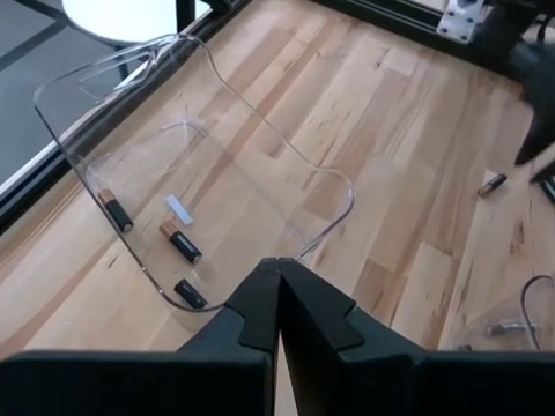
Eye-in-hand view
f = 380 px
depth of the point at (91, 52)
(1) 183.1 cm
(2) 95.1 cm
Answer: (1) 183.1 cm
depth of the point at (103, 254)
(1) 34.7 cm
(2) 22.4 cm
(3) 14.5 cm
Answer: (1) 34.7 cm
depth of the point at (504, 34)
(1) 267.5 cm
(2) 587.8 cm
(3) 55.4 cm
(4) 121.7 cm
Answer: (3) 55.4 cm
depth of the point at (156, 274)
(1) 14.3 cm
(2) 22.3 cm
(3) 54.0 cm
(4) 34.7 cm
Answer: (4) 34.7 cm
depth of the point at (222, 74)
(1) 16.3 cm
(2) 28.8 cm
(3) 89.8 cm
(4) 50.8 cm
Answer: (4) 50.8 cm
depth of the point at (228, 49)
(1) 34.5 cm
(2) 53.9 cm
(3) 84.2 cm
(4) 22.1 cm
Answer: (2) 53.9 cm
